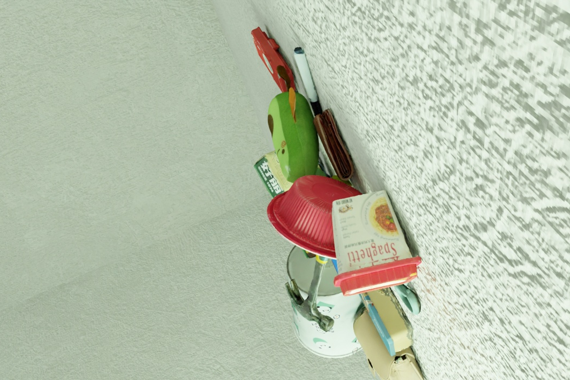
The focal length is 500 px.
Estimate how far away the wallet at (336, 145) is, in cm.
84.9
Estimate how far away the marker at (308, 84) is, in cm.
85.0
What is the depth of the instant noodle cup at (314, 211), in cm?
81.2
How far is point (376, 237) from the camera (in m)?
0.630
